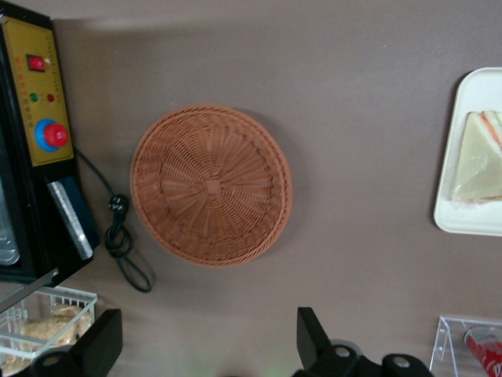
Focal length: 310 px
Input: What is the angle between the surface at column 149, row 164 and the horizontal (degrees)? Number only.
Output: 53
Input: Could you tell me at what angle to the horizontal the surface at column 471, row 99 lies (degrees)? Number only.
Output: 1
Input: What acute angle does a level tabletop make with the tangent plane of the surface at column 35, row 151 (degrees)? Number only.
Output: 87
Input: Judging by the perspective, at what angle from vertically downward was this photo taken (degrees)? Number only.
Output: 18
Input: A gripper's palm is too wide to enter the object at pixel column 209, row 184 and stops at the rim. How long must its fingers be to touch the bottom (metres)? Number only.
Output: 0.045
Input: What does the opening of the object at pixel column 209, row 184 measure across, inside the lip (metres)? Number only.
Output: 0.274
